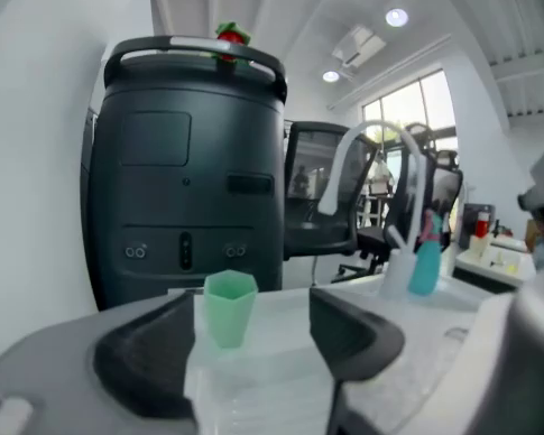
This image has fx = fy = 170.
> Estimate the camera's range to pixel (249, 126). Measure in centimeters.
38.3 cm
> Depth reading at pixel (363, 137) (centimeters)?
73.8 cm
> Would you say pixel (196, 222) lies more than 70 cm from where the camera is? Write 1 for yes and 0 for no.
0
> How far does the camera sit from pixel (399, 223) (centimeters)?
98.2 cm
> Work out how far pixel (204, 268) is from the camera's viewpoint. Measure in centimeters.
36.8 cm
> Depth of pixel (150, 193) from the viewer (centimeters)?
30.4 cm
